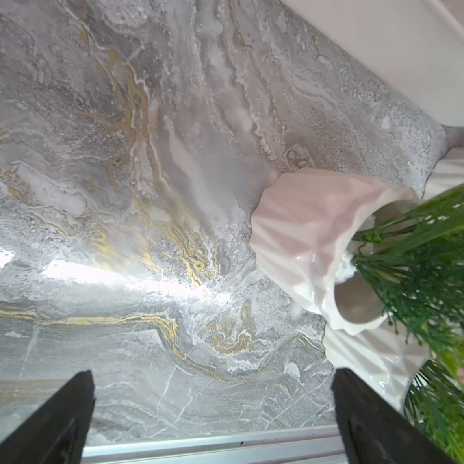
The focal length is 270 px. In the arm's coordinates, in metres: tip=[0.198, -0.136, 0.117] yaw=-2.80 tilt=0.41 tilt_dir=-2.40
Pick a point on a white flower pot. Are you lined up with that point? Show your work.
White flower pot: pixel (316, 205)
Going straight down, the gripper lands at: (159, 263)
Gap right in the picture: about 0.083 m
Gap up in the picture: about 0.044 m
Picture right, in the arm's axes = (cos(yaw), sin(yaw)) = (cos(-2.80), sin(-2.80)) = (-0.942, -0.335)
Picture up, in the arm's axes = (-sin(yaw), cos(yaw)) = (0.335, -0.942)
Move = gap right * picture right + gap up * picture up = 0.083 * (-0.942, -0.335) + 0.044 * (0.335, -0.942) = (-0.063, -0.069) m
Goal = tip + move = (0.198, -0.136) + (-0.063, -0.069) = (0.135, -0.205) m
Distance to move = sqrt((-0.063)^2 + (-0.069)^2) = 0.093 m
Lined up (within 0.02 m)? 0.093 >= 0.02, so no
